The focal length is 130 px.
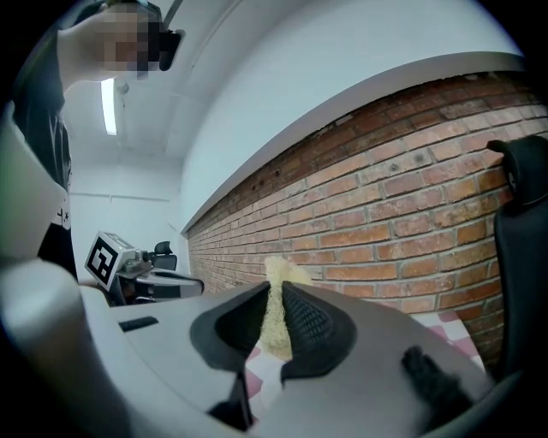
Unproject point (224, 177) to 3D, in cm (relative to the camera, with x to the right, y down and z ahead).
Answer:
(-30.9, -25.7, 72.1)

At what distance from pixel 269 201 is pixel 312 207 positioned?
0.251 m

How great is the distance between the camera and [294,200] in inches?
21.30

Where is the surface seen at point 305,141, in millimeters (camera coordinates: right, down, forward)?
(126, -344, 506)

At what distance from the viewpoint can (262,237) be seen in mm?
679

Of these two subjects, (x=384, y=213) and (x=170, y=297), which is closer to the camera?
(x=170, y=297)

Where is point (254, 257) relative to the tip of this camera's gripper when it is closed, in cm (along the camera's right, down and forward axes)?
(-11.8, 16.4, 61.5)

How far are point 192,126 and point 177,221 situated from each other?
1.854 metres

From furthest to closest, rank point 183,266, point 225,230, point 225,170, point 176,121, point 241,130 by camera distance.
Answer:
1. point 183,266
2. point 176,121
3. point 225,230
4. point 225,170
5. point 241,130

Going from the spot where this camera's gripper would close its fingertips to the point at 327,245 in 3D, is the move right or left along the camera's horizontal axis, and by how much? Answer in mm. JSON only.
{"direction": "right", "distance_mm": 187}

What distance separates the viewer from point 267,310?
0.334 ft

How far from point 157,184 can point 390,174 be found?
136.55 inches

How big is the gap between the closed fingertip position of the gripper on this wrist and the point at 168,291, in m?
0.160

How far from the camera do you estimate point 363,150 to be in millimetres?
349

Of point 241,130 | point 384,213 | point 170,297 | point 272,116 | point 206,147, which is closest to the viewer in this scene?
point 170,297

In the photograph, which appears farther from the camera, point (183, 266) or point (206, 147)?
point (183, 266)

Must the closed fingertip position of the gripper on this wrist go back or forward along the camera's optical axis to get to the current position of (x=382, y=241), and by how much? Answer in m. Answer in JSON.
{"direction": "forward", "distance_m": 0.208}

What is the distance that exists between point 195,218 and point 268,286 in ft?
5.388

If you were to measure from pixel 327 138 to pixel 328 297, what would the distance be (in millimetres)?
543

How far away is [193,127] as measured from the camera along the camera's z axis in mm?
1771

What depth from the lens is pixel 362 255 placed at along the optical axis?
1.155 ft

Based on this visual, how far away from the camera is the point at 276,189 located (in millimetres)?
621

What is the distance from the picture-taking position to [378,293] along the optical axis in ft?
0.992

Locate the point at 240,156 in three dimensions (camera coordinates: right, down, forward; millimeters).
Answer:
(-185, -324, 607)

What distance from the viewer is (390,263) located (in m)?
0.293

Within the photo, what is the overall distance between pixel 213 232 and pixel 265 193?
2.657 ft
